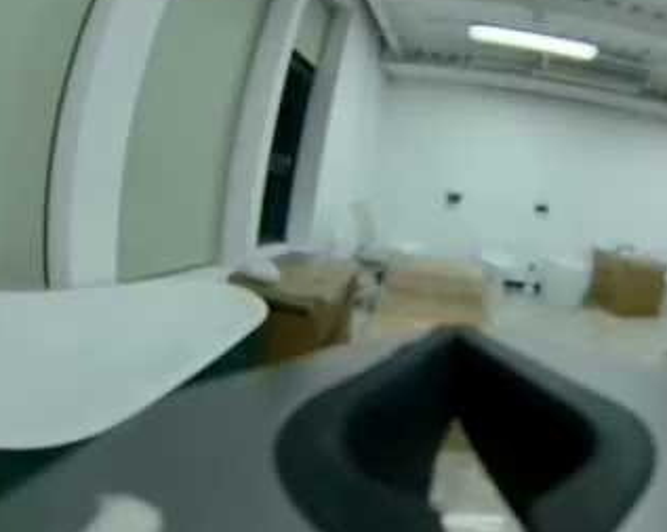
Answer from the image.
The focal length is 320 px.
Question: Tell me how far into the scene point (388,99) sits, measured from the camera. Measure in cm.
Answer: 366.3 centimetres

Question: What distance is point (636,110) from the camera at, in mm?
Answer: 2410 millimetres

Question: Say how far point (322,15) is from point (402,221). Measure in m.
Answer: 2.526 metres

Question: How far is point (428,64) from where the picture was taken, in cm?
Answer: 304.6 centimetres

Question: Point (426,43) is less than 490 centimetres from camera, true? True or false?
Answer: true

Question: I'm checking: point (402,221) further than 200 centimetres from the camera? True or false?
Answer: true

